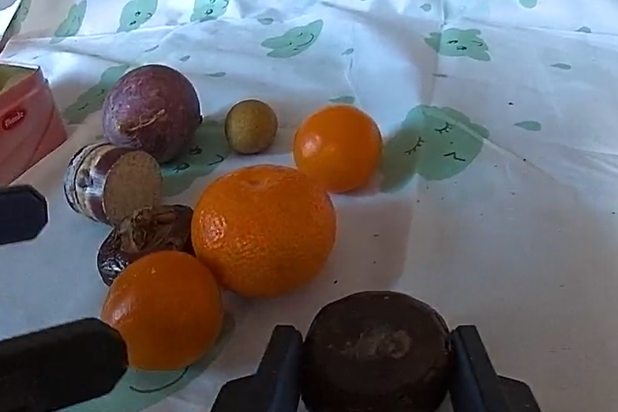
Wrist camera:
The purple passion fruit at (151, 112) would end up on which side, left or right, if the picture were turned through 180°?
right
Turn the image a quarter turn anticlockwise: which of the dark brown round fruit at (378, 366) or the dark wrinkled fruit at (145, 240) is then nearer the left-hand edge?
the dark wrinkled fruit
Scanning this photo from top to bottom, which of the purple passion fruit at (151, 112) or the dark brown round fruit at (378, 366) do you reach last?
the dark brown round fruit
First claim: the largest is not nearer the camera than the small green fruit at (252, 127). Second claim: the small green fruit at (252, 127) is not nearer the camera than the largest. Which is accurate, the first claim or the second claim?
the second claim
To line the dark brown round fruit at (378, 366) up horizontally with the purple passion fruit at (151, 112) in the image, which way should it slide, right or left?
left
